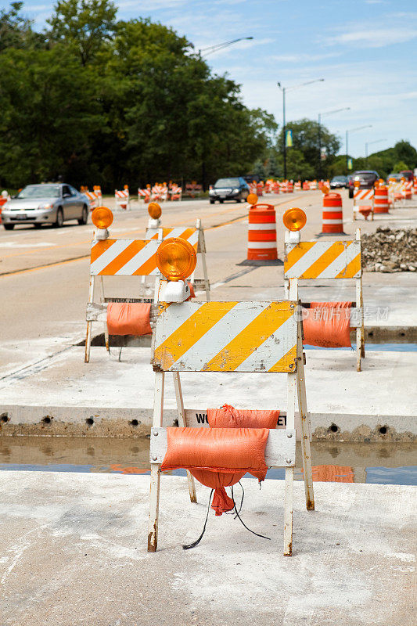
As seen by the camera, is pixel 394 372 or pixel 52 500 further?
pixel 394 372

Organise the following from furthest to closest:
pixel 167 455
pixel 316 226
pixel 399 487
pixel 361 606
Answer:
pixel 316 226 → pixel 399 487 → pixel 167 455 → pixel 361 606

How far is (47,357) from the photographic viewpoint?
802 cm

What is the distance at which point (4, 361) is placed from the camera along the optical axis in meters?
7.86

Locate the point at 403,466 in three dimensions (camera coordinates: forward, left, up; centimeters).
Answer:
(546, -123, -97)

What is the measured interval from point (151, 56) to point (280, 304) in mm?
78984

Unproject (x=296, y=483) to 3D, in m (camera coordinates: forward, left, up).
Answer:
(4.88, -0.50, -0.96)

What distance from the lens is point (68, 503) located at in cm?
446

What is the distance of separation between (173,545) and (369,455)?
82.9 inches

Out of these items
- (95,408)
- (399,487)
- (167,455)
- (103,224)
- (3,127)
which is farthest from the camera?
(3,127)

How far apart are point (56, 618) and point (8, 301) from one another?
9488 mm

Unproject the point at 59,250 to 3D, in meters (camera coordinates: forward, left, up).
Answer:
(21.08, 3.63, 1.52)

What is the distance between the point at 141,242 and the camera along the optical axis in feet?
27.1

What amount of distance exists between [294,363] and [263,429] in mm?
332

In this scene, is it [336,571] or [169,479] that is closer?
[336,571]

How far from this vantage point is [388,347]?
361 inches

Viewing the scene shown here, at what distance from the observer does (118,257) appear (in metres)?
8.27

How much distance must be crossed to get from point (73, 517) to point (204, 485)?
67 cm

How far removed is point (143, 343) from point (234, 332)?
18.5 feet

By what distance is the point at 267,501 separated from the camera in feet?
14.8

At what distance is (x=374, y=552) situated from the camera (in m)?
3.80

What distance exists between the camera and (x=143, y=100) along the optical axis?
2926 inches

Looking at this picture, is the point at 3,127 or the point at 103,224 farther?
the point at 3,127
